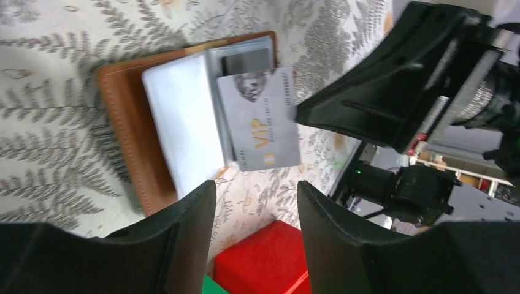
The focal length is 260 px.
To pick up the pale credit card at pixel (257, 93), how wide is it across?
[A] 7.8 centimeters [B] 5.0 centimeters [C] 3.2 centimeters
-> B
At what distance from the camera does the pale credit card at pixel (257, 93) appear?
[A] 12.5 centimeters [B] 39.2 centimeters [C] 18.3 centimeters [D] 26.8 centimeters
-> C
